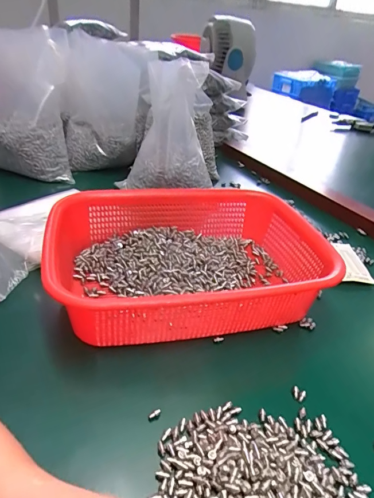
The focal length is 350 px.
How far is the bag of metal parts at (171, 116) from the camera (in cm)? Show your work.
Opposite edges: (163, 61), (164, 188)
Physical span ≈ 18.9 cm
Span in the image = √((164 − 163)² + (188 − 61)²) = 127 px
Depth = focal length × physical span ÷ span in the image = 350 × 18.9 ÷ 127 = 52.1 cm
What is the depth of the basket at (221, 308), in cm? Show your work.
Opposite edges: (41, 274), (345, 265)
Physical span ≈ 34.0 cm
Span in the image = √((345 − 41)² + (274 − 265)²) = 304 px
Depth = focal length × physical span ÷ span in the image = 350 × 34.0 ÷ 304 = 39.1 cm
